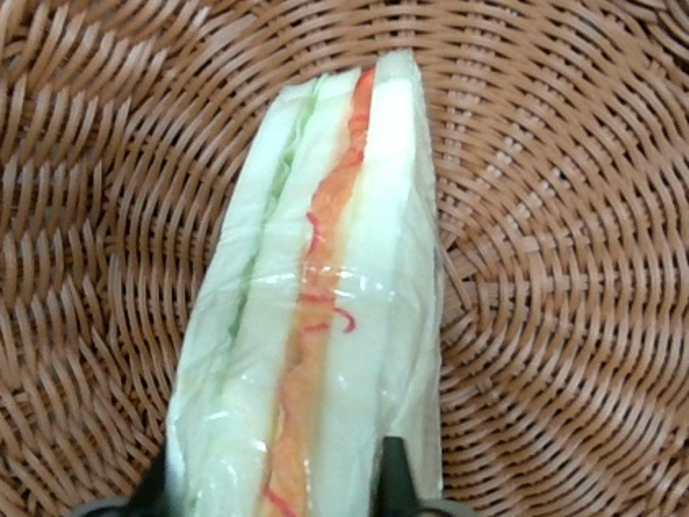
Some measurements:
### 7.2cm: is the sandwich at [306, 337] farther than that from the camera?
yes

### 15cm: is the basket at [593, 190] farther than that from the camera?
yes

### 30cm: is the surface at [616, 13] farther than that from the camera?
no

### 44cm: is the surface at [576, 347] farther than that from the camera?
no

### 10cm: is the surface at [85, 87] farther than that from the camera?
yes

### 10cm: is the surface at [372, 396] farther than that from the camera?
yes

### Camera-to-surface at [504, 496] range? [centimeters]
22.7

